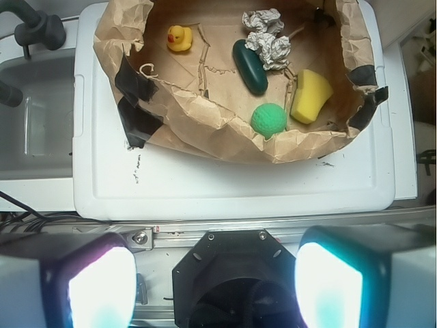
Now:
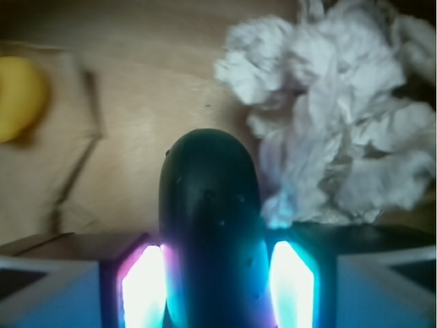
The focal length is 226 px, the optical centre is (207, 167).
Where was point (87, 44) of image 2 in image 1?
[194, 20]
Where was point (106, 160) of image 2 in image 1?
[209, 49]
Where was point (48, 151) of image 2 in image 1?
[192, 51]
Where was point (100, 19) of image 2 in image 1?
[196, 12]
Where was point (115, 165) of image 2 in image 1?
[211, 50]
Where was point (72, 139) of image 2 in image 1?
[198, 46]
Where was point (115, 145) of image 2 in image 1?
[210, 45]
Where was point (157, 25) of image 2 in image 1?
[213, 11]
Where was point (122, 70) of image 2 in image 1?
[206, 25]
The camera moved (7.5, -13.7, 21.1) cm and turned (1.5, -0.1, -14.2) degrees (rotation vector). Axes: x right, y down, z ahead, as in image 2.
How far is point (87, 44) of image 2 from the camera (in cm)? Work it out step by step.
Same point in image 1: (194, 20)
Lens distortion: too large to triangulate
Depth by eye ≈ 7.9 cm
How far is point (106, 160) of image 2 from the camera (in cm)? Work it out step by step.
Same point in image 1: (209, 49)
Lens distortion: small
With the camera's turn undone = (209, 49) rotated by (-1.5, 0.1, 14.2) degrees = (237, 60)
Parallax in x = 237 − 106 = 131 px
Pixels from centre = 237 − 207 = 30 px
Depth = (focal length × move right − pixels from centre × move ahead) ÷ parallax = (226 × 7.5 − 30 × 21.1) ÷ 131 = (1695 − 633) ÷ 131 = 1062 ÷ 131 = 8.1 cm
